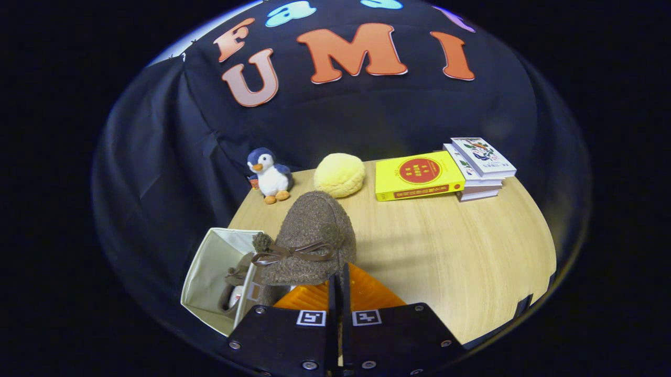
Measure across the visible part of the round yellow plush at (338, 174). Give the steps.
Real span ≈ 15.5 cm
Opposite edges: (318, 166), (363, 184)
Apparent span = √((363 - 318)² + (184 - 166)²) = 48 px
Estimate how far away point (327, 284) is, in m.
0.106
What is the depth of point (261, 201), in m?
0.646
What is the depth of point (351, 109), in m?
0.598
